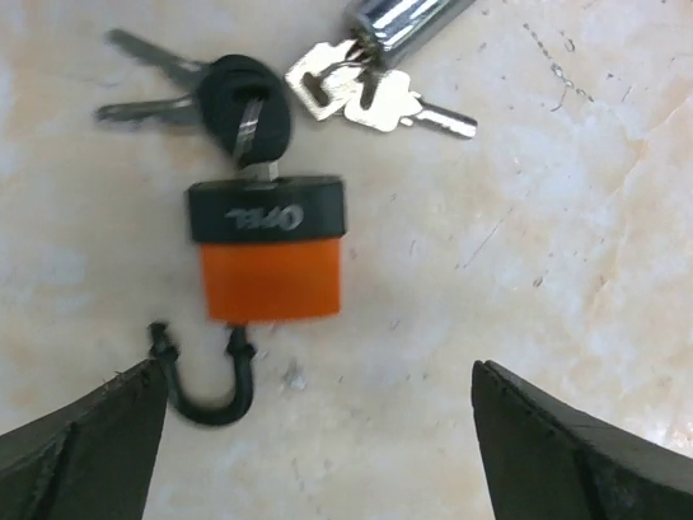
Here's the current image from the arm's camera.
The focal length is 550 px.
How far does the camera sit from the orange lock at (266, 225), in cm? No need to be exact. It's about 15 centimetres away.
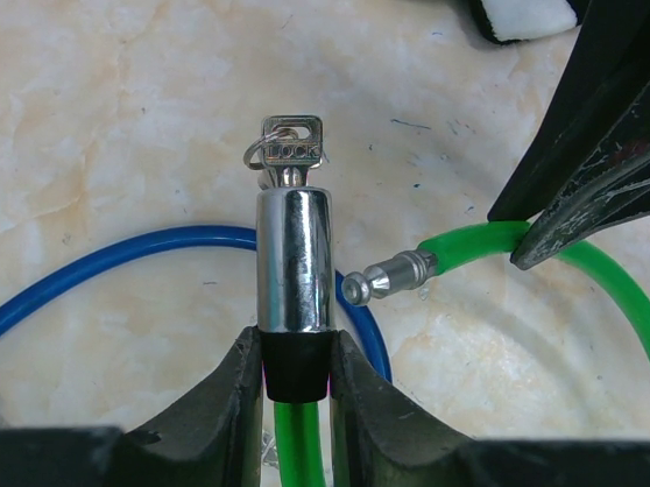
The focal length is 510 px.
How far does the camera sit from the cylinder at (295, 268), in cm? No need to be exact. It's about 13 centimetres away.
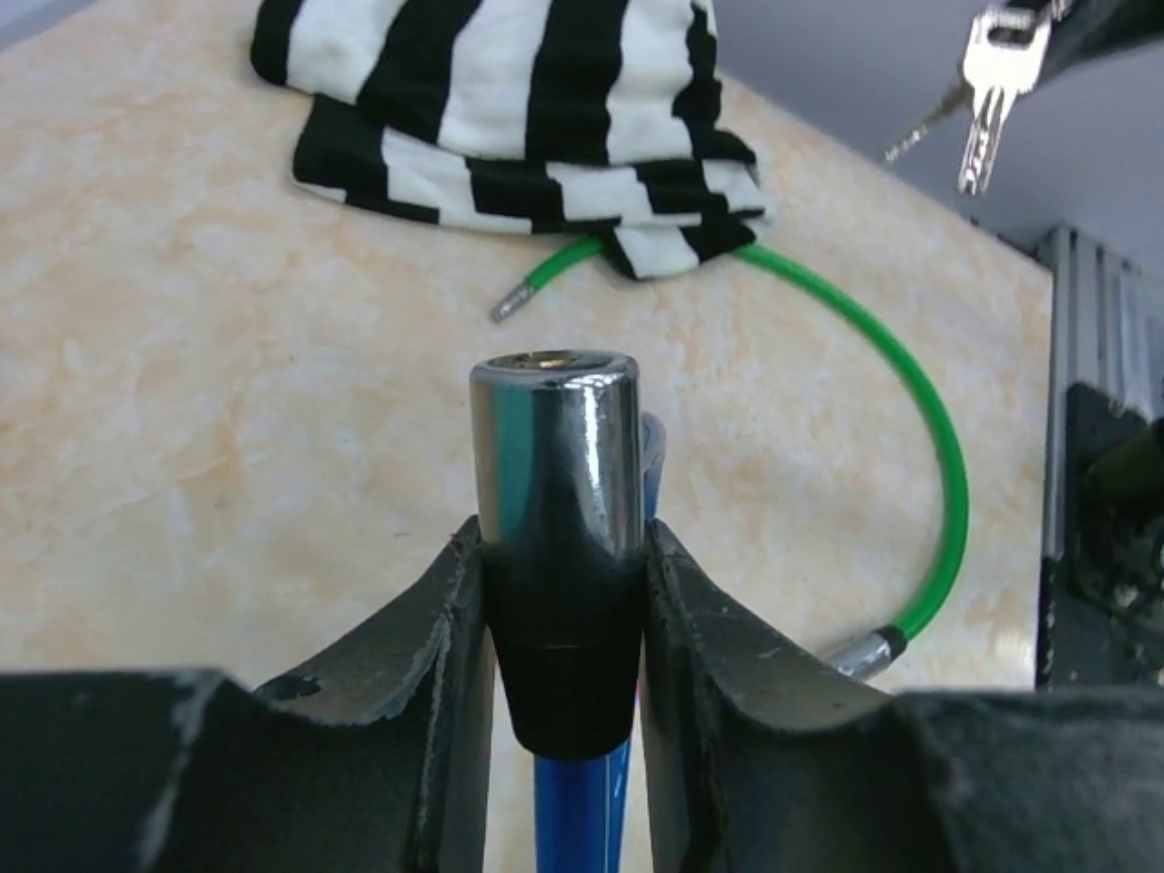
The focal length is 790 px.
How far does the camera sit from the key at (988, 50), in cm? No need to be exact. It's about 18 centimetres away.
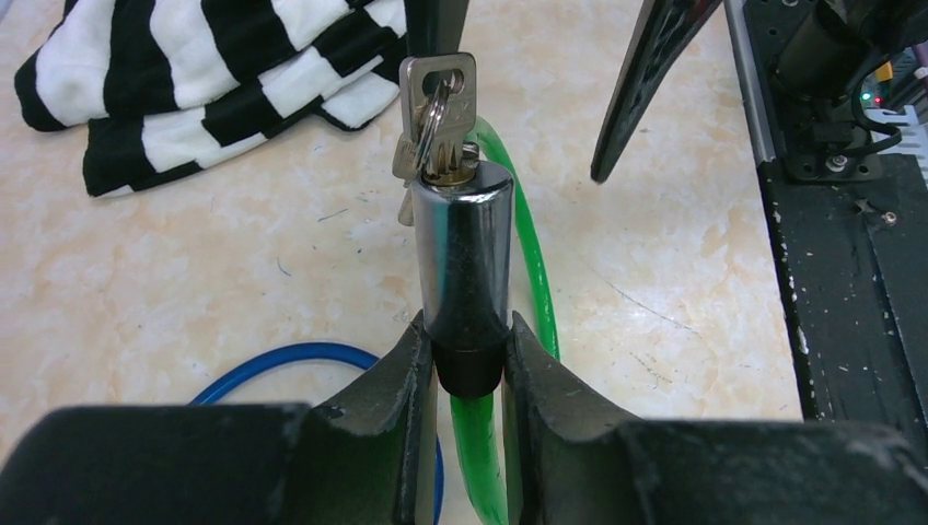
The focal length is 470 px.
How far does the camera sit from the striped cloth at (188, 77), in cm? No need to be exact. It's about 40 centimetres away.
